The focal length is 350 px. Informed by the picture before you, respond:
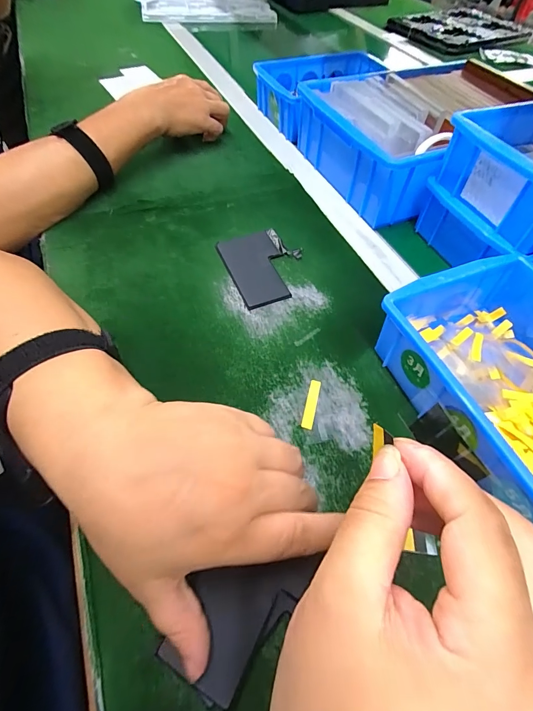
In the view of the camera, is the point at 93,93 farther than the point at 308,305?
Yes

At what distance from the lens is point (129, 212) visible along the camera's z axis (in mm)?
383

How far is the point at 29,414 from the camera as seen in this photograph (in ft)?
0.565

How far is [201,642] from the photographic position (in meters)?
0.180

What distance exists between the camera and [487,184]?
0.285 m

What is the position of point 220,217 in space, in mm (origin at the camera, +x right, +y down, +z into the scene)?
(-53, -160, 385)

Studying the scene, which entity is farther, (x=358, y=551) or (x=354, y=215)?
(x=354, y=215)

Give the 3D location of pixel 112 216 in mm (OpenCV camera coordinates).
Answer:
(-173, -159, 381)

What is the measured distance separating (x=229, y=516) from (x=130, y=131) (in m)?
0.407

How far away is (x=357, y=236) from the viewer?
0.378 meters

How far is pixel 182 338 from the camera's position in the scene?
297 millimetres

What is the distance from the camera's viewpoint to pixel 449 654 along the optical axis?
9.6 centimetres

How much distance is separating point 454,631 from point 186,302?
280 millimetres

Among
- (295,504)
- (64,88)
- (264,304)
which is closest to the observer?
(295,504)

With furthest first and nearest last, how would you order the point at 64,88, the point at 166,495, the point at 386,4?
the point at 386,4 > the point at 64,88 > the point at 166,495

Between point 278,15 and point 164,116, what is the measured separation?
2.522 ft

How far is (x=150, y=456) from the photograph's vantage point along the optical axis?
0.165 meters

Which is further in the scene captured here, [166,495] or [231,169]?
[231,169]

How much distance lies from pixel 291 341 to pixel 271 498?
15.3cm

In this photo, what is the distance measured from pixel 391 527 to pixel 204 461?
0.083 metres

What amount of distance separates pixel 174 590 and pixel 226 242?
29.4 cm

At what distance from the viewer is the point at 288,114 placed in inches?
18.41

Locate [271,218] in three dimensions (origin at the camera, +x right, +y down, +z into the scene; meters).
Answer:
(0.005, -0.158, 0.384)
